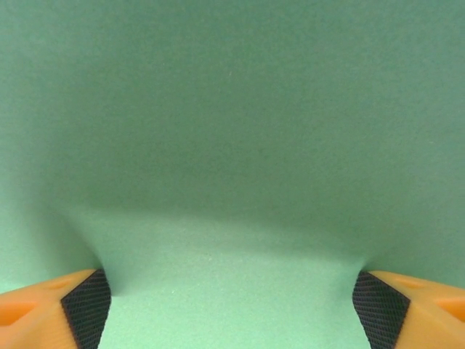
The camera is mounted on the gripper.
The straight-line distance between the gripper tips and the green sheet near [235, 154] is 46 millimeters.
